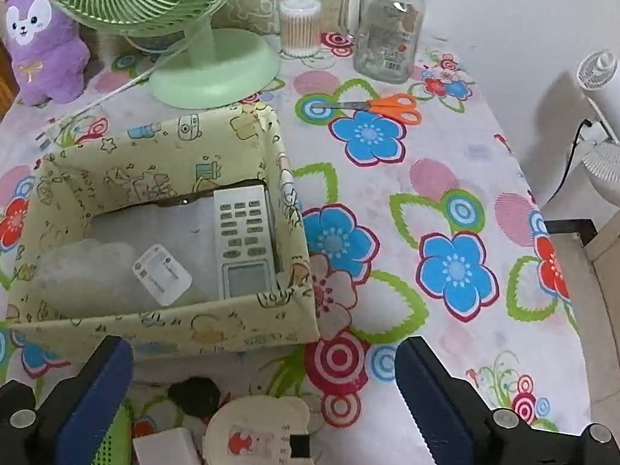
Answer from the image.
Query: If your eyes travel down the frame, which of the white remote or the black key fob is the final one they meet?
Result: The black key fob
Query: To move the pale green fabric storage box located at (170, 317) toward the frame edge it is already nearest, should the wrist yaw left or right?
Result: Right
